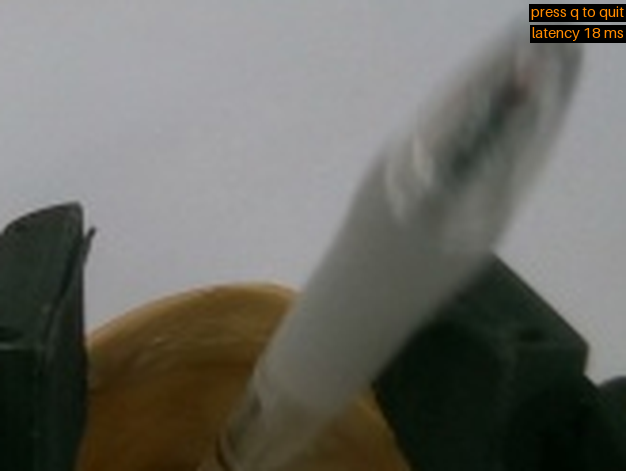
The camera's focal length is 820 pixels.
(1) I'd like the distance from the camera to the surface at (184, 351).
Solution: 0.133 m.
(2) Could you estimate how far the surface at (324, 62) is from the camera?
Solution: 0.303 m.
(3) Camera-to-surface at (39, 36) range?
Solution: 0.295 m.
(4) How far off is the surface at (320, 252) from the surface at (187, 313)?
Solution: 0.114 m.
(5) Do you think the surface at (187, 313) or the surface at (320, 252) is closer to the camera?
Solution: The surface at (187, 313).
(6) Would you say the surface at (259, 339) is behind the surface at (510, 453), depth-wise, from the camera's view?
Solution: Yes.
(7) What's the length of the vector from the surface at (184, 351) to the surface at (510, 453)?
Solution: 0.066 m.
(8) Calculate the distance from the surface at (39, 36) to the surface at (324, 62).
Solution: 0.106 m.
